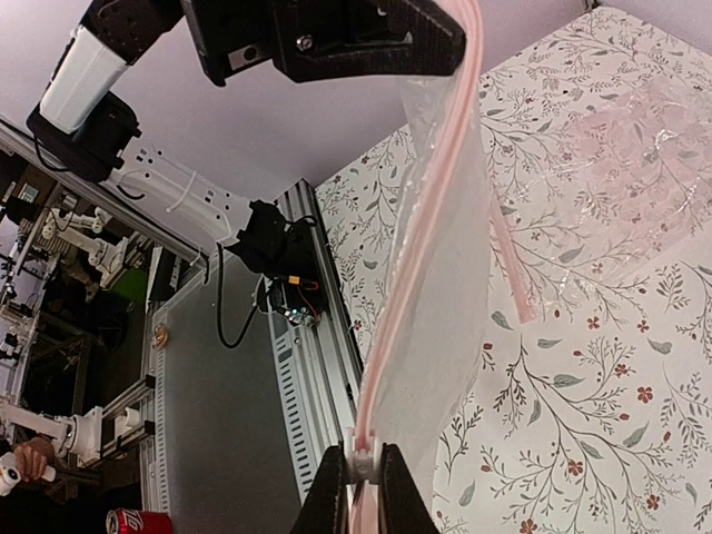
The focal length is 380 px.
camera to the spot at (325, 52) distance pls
It's about 12.5 cm away.

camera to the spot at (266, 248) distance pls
It's about 51.4 cm away.

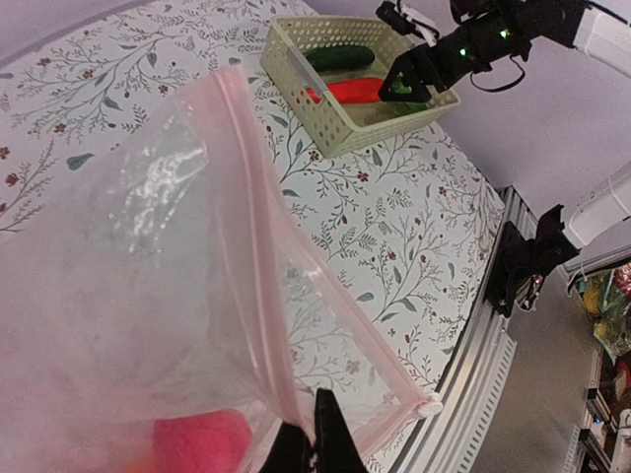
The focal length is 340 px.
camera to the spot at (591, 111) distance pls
It's about 46.4 cm away.

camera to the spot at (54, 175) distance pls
It's about 27.7 cm away.

